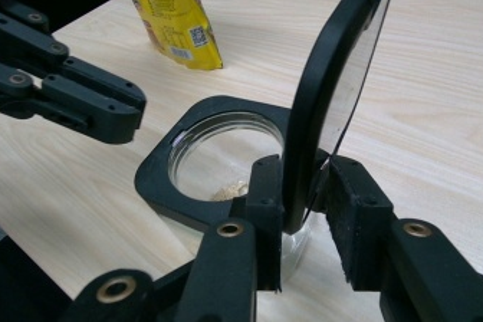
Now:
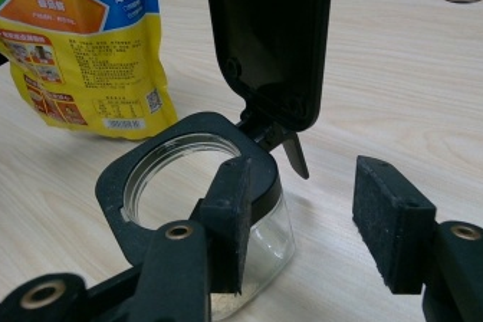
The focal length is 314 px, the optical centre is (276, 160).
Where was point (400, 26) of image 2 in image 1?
[453, 16]
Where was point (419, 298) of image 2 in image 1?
out of view
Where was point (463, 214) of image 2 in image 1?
out of view
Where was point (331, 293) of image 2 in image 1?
hidden
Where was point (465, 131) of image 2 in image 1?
out of view
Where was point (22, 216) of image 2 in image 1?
[76, 205]
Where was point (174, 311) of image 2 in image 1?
on the gripper
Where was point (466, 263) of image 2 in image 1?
on the gripper
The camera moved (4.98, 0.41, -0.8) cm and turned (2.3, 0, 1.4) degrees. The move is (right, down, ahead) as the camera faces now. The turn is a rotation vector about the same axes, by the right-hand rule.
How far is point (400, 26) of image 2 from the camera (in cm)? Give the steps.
Same point in image 1: (453, 16)
Lens distortion: small
Corrected for the turn = (453, 16) rotated by (-2.3, 0, -1.4) degrees = (447, 27)
Disparity in x = 447 - 400 = 47 px
Pixels from centre = 447 - 276 = 171 px
Depth = (focal length × move right - pixels from centre × move ahead) / disparity = (314 × 4.98 - 171 × (-0.8)) / 47 = (1563.72 - (-136.8)) / 47 = 1700.52 / 47 = 36.2 cm
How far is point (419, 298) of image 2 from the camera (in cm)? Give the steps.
Same point in image 1: out of view, so can't triangulate
Depth by eye ≈ 17.0 cm
